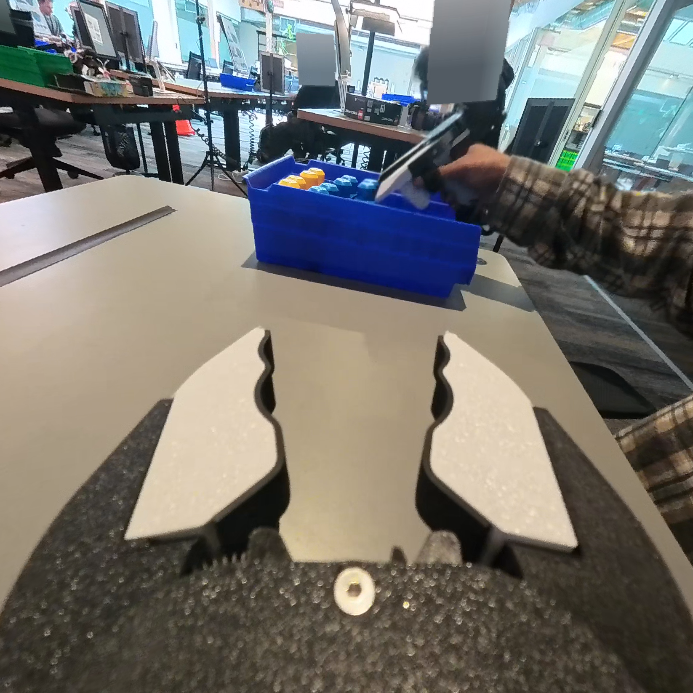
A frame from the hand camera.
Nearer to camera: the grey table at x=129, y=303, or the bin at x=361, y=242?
Looks like the grey table.
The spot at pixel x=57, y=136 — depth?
I'd say 93.4 inches.
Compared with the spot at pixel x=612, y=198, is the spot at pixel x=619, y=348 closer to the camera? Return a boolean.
false
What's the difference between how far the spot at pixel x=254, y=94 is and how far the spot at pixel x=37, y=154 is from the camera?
Looks like 53.4 inches.
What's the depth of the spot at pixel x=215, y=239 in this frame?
Close to 19.9 inches.
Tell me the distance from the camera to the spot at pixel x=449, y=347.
About 4.5 inches.
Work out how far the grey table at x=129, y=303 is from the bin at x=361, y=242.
About 10.2 inches, straight-line.
